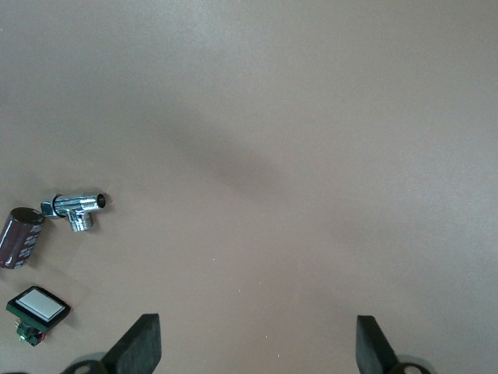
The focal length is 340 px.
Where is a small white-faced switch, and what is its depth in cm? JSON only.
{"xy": [39, 308], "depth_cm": 35.5}
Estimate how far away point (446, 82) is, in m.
0.284
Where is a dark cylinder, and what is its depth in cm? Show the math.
Location: (22, 239)
Endpoints: (5, 267), (31, 208)
Apparent span = √((31 - 5)² + (267 - 208)²) = 64 px
True span ≈ 6.5 cm
Distance from the camera = focal length · true span / apparent span = 340 · 6.5 / 64 = 34.5 cm
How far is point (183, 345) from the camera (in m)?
0.371
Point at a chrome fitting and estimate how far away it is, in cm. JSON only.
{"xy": [76, 208], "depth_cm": 32.8}
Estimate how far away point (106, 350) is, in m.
0.384
